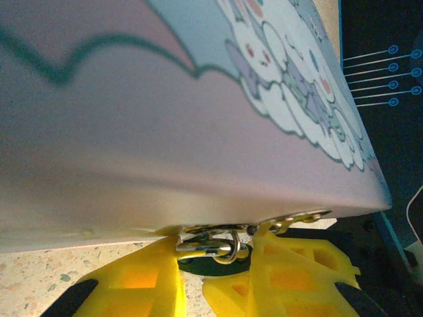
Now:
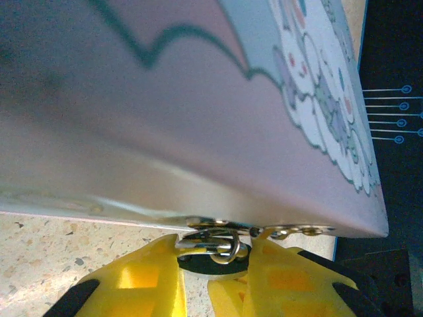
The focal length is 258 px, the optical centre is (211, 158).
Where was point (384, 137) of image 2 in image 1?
[377, 102]
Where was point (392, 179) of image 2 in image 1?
[393, 143]
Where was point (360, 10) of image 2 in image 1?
out of view
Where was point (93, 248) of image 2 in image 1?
[79, 261]
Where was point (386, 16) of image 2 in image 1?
out of view
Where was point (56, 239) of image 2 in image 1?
[34, 258]
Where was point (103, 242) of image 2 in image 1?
[89, 253]
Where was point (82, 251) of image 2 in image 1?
[67, 267]
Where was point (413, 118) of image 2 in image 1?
[405, 77]
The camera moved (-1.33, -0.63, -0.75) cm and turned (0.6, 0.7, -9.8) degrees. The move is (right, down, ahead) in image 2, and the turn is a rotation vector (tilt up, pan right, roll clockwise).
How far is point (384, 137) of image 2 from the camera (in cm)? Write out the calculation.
Match in image 1: (377, 102)
Lens distortion: small
Without the rotation = (377, 102) rotated by (-0.6, -0.7, 9.8) degrees = (379, 134)
Shift in x = 379 - 384 = -5 px, too small to triangulate
Depth ≈ 58.3 cm
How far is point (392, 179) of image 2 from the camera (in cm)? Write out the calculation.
Match in image 1: (393, 143)
Lens distortion: small
Without the rotation = (393, 143) rotated by (-0.6, -0.7, 9.8) degrees = (388, 176)
Shift in x = 388 - 392 = -4 px, too small to triangulate
Depth ≈ 57.4 cm
